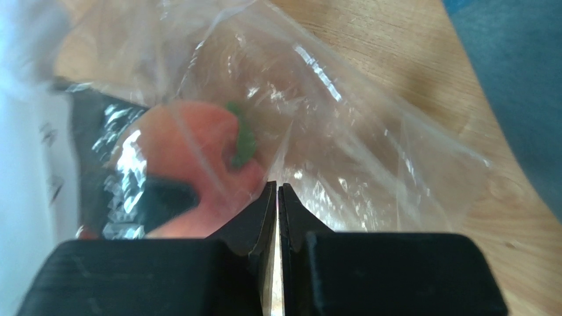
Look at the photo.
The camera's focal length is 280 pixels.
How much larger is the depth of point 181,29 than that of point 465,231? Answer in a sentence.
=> Along the depth axis, point 181,29 lies beyond point 465,231 by 3.2 cm.
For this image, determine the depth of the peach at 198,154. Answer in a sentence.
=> The scene depth at the peach at 198,154 is 12.0 cm.
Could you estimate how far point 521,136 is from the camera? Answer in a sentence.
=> The range from the camera to point 521,136 is 10.3 cm.
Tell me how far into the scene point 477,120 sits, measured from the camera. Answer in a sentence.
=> Point 477,120 lies at roughly 11.0 cm from the camera.
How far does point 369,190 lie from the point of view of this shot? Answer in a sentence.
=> Measured from the camera, point 369,190 is 14.0 cm away.
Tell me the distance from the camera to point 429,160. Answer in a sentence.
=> Point 429,160 is at a depth of 12.3 cm.
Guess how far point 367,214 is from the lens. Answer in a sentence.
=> Relative to the camera, point 367,214 sits at a depth of 14.5 cm.
